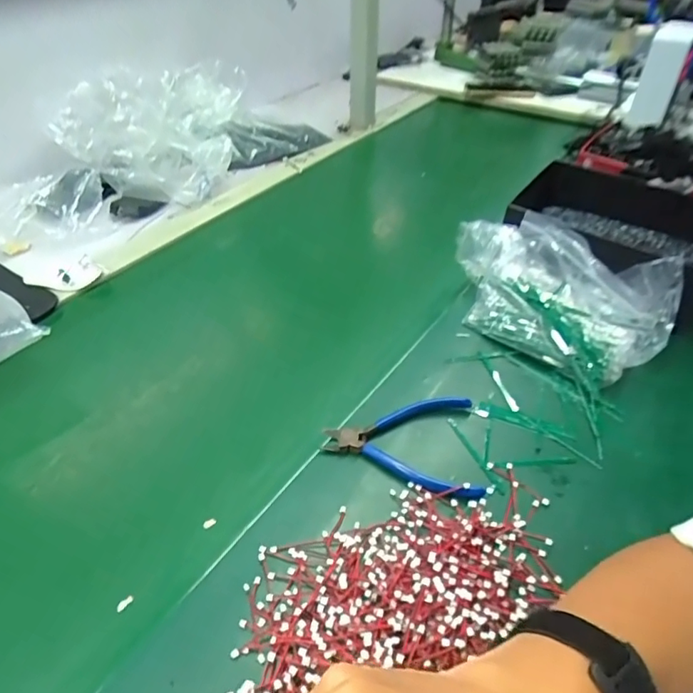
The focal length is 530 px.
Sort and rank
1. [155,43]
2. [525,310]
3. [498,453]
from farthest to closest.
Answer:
[155,43] > [525,310] > [498,453]

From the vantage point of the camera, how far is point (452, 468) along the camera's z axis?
46.5 cm

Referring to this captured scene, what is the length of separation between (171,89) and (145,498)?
78.4 cm

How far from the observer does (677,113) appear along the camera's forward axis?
1064 mm

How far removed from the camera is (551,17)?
142.0 cm

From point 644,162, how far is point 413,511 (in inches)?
24.85

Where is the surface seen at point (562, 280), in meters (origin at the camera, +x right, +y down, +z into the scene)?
(0.242, -0.074, 0.590)

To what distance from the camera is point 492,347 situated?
58.4 centimetres

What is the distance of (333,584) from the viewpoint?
37.7cm

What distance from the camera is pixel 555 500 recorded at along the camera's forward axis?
442mm

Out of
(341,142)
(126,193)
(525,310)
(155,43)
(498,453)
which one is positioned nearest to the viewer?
(498,453)

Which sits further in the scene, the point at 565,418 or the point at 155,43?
the point at 155,43

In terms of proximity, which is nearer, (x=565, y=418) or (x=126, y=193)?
(x=565, y=418)

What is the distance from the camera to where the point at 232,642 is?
35.5 cm

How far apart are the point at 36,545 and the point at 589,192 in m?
0.794

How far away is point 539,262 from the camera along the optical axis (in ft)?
1.993

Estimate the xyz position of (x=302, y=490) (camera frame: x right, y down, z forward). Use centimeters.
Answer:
(-3.7, 12.2, 44.3)

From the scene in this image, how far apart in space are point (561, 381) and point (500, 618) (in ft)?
0.863

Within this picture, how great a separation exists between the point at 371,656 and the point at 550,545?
16.6cm

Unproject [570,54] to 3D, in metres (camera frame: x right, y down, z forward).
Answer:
(0.552, -0.721, 1.298)

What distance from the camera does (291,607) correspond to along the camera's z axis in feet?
1.212

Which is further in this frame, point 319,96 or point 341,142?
point 319,96

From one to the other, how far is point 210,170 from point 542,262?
53.7 cm
